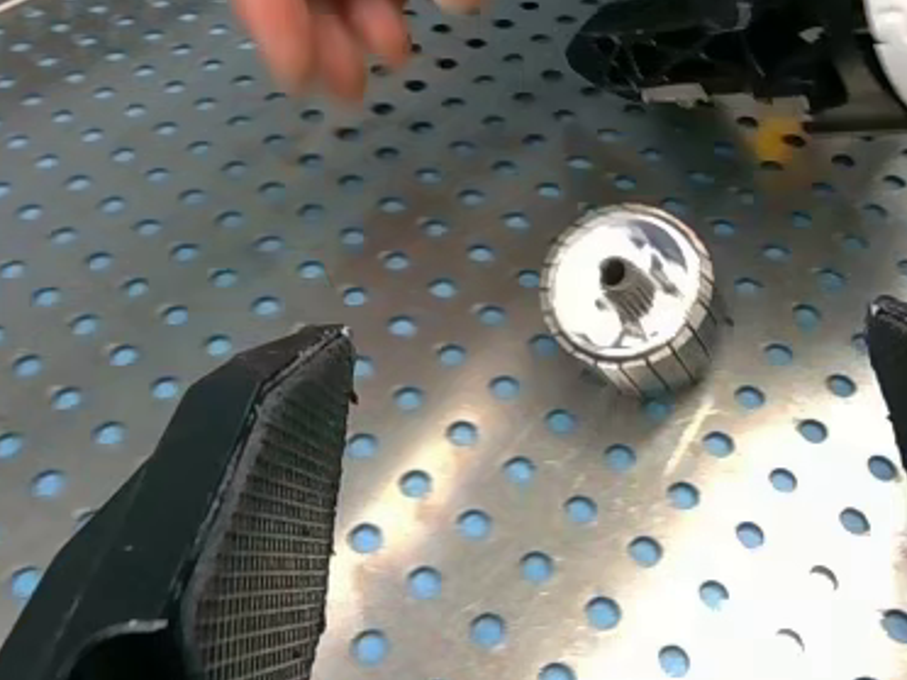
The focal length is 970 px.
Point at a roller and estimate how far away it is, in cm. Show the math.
Pixel: (632, 301)
Endpoints: (619, 206), (638, 390)
Span in pixels = sqrt((638 - 619)**2 + (390 - 206)**2) = 185 px
Actual span ~ 4.2 cm
Distance from the camera = focal length * actual span / span in pixels = 970 * 4.2 / 185 = 22.0 cm
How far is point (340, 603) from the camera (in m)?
0.183
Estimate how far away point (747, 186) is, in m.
0.267
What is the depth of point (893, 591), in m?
0.183
